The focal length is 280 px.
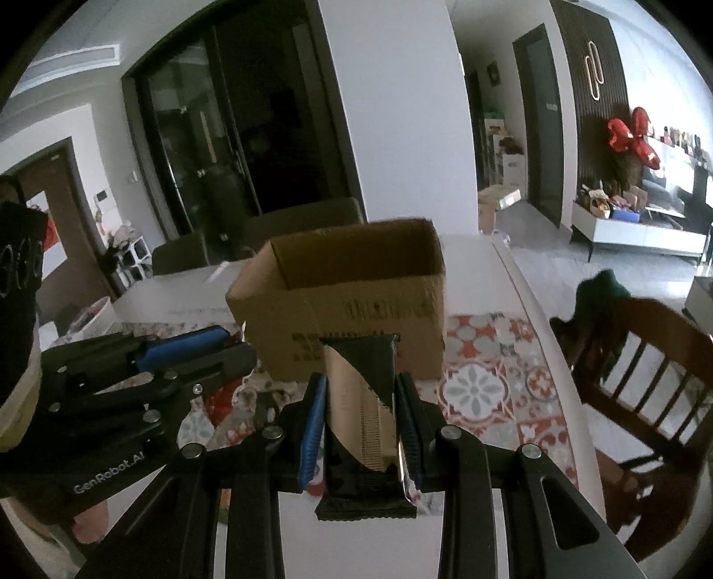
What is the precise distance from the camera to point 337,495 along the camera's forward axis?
0.276 feet

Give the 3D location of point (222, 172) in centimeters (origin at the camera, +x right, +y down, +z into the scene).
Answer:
(-89.9, -87.4, 146.7)

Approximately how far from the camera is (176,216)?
1673 mm

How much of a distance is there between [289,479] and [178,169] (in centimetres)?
215.6

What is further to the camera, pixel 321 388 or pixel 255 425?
pixel 255 425

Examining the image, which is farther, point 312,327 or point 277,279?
point 277,279

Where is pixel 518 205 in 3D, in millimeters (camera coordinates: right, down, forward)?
(1893, -1212, 2761)

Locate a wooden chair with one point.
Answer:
(646, 356)

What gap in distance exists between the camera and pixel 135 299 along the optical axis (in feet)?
2.60

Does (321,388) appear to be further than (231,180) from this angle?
No

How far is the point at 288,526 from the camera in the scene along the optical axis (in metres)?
0.20

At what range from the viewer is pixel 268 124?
1.30 meters

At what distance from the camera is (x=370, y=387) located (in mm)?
108

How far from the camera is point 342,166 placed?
53.44 inches

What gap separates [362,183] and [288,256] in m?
1.07

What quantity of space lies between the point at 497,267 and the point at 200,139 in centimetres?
186.3

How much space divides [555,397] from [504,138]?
3.74 m

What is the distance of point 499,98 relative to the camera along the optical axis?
2.65 meters
